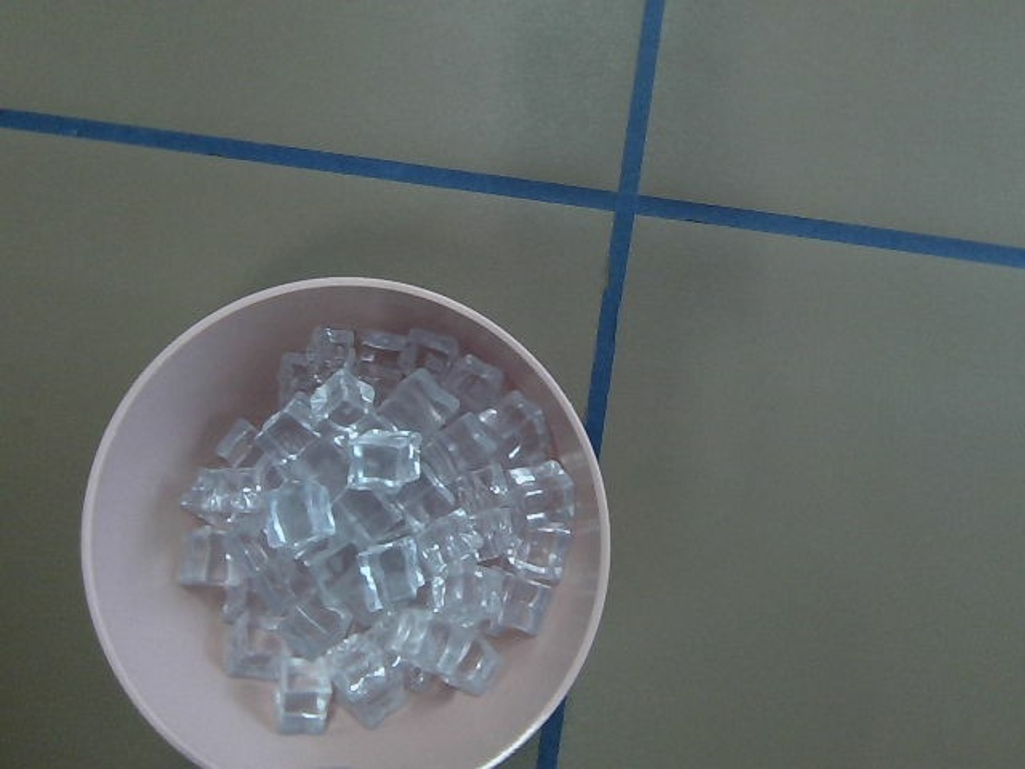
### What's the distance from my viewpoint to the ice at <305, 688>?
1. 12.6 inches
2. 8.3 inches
1

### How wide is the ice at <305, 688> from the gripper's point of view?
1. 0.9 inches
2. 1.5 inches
1

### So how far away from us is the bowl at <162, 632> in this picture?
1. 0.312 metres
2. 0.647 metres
1

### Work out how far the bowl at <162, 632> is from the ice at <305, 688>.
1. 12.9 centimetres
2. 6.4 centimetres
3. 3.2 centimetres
2

